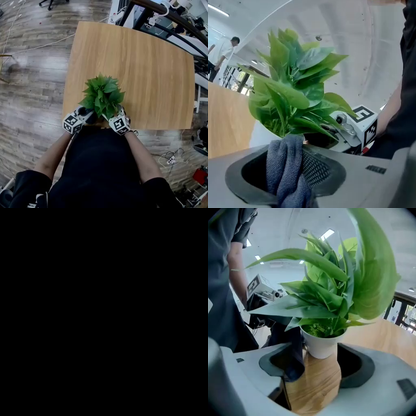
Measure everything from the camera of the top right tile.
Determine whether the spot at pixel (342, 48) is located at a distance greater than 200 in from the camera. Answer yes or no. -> no
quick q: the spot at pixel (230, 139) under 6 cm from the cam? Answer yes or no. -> no
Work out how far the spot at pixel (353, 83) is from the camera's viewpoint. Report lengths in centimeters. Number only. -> 504.9
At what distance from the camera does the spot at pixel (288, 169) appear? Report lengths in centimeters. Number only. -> 6.8
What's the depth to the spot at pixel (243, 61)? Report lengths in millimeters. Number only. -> 4388
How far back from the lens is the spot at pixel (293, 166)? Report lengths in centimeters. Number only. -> 7.2
